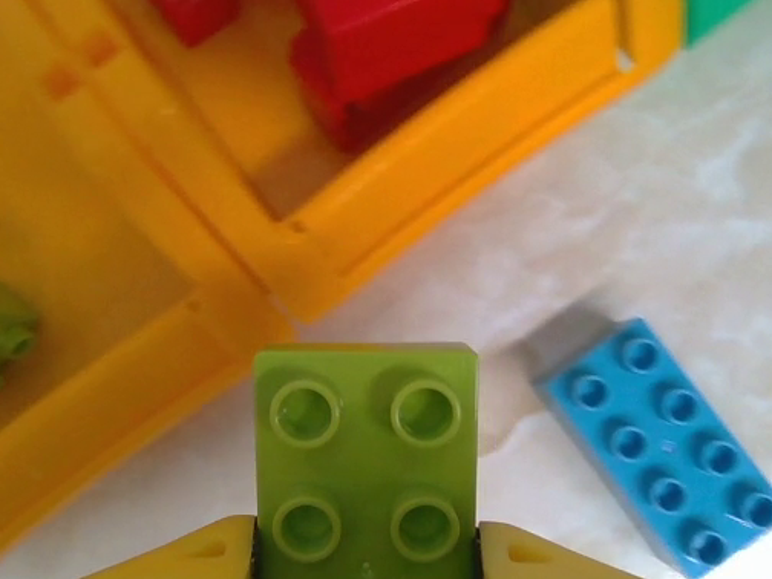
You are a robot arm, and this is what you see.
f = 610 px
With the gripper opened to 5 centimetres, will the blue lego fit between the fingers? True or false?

true

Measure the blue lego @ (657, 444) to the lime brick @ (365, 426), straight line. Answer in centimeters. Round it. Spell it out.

eleven centimetres

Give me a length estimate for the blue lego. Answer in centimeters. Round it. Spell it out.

six centimetres

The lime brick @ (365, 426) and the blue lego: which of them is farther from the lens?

the blue lego

